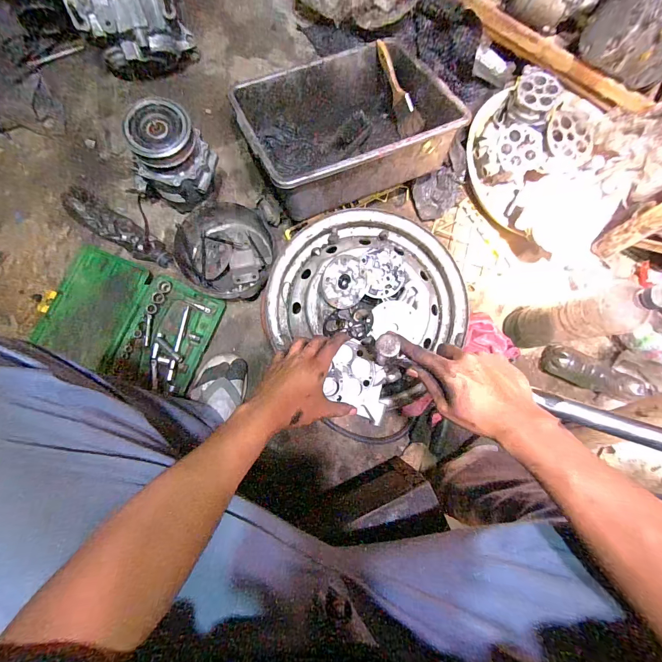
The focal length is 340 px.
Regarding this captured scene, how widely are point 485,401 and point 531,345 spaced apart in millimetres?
447

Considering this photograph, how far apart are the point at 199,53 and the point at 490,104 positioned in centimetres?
67.9

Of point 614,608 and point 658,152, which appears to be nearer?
point 614,608

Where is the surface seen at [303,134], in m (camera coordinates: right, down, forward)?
(-0.061, -0.441, 0.770)

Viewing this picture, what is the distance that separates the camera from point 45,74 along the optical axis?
74.3cm

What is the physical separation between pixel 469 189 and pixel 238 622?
839mm

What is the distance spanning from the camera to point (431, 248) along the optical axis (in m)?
0.630

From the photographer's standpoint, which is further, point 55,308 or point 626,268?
point 626,268

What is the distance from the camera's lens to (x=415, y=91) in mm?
700

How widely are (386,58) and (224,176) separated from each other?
0.420m

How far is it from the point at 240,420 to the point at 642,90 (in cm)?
104.0

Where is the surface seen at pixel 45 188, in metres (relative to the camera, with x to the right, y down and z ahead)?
(-0.602, -0.301, 0.725)

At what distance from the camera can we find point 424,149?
25.57 inches

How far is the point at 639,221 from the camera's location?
71.9 centimetres

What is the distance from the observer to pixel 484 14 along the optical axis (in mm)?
718

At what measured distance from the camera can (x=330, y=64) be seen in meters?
0.719

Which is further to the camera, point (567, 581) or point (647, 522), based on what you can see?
point (567, 581)

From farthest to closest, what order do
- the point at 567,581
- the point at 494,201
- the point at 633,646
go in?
1. the point at 494,201
2. the point at 567,581
3. the point at 633,646

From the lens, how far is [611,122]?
2.534ft

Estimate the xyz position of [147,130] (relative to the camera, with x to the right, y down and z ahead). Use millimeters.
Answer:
(-307, -335, 574)

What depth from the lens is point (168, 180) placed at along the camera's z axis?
631mm

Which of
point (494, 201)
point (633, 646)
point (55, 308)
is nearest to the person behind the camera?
point (633, 646)

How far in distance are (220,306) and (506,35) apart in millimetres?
839
